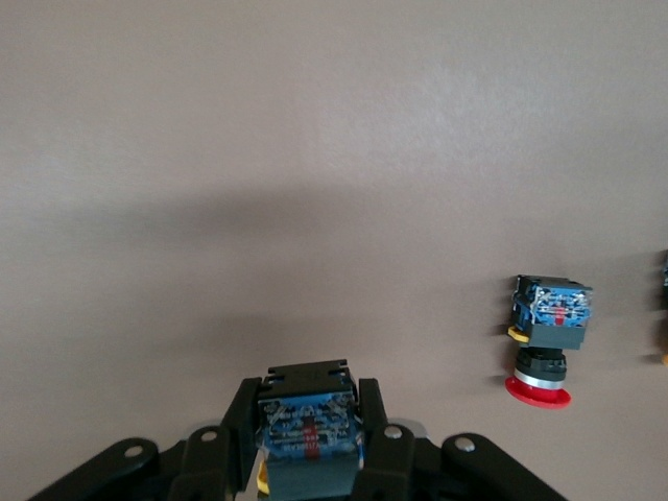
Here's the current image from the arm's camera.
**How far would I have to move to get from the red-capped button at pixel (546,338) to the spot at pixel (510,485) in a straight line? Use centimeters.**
16.9

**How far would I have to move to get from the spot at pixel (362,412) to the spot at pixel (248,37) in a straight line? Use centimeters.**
21.5

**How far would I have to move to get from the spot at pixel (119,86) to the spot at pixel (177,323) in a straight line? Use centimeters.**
15.4

